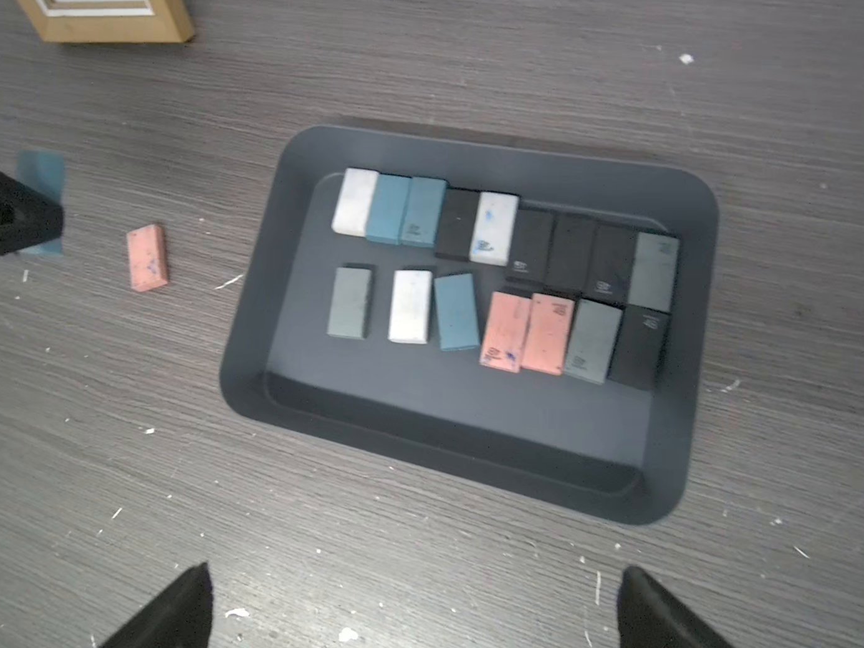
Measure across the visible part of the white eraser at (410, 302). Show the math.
Real size ≈ 4.6 cm
Opposite edges: (407, 343), (413, 270)
Size in the image = √((413 - 407)² + (343 - 270)²) = 73 px
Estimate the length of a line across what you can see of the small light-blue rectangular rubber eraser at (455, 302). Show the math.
Real size ≈ 4.6 cm
Opposite edges: (452, 275), (461, 349)
Size in the image = √((461 - 452)² + (349 - 275)²) = 75 px
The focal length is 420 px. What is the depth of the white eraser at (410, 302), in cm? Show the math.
Distance = focal length · real size / size in the image = 420 · 4.6 / 73 = 26.5 cm
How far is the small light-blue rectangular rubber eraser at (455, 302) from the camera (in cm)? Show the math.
Distance = focal length · real size / size in the image = 420 · 4.6 / 75 = 25.8 cm
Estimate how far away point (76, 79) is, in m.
0.388
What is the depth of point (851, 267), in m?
0.248
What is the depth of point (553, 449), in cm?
25.8
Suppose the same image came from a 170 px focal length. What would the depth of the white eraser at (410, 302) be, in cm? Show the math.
Distance = focal length · real size / size in the image = 170 · 4.6 / 73 = 10.7 cm
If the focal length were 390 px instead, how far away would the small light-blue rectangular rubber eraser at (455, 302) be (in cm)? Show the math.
Distance = focal length · real size / size in the image = 390 · 4.6 / 75 = 23.9 cm
